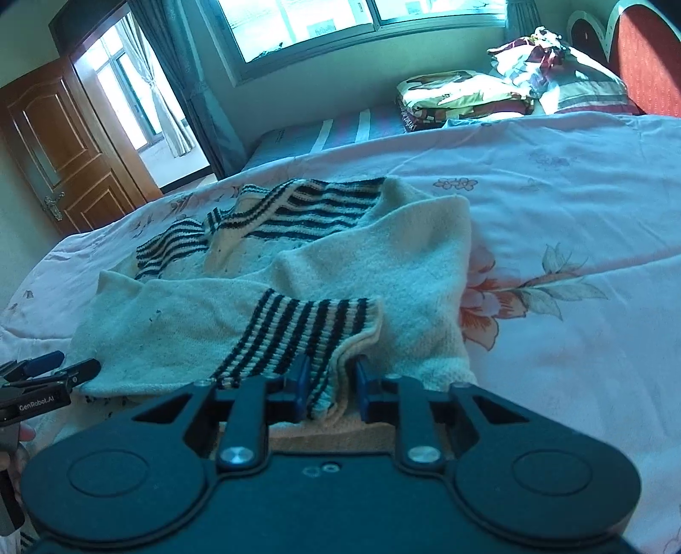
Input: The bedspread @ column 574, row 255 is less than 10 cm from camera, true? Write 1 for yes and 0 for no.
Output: 0
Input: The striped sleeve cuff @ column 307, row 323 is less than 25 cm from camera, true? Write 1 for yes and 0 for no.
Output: 1
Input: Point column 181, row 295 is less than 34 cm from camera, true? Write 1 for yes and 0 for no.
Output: 1
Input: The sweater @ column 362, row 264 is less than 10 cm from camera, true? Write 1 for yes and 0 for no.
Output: 0
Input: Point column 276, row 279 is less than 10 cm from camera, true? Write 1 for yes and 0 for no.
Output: 0
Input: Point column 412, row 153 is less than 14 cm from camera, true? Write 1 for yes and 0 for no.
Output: 0
